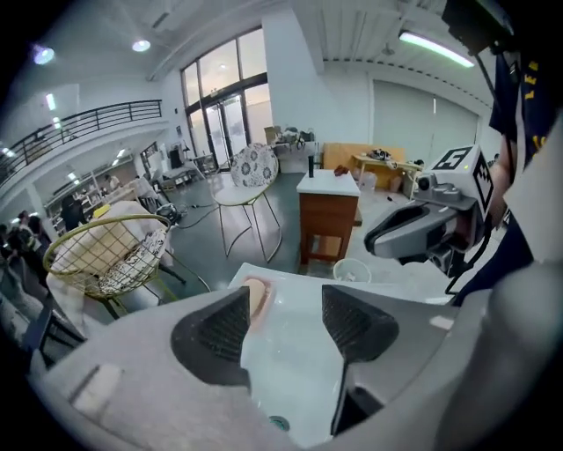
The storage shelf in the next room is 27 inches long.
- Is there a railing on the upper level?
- Yes, there is
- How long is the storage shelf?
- 27 inches
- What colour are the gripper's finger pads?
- Black
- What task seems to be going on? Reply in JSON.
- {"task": "reaching with a gripper toward a pinkish oval object on a white surface"}
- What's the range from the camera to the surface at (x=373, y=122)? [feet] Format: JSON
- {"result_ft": 7.1}
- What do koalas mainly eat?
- Koalas mainly eat eucalyptus leaves.
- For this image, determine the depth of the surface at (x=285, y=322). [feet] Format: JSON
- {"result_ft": 0.7}
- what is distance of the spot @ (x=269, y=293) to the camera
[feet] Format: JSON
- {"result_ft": 0.9}
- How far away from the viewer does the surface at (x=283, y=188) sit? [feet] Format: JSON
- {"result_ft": 7.5}
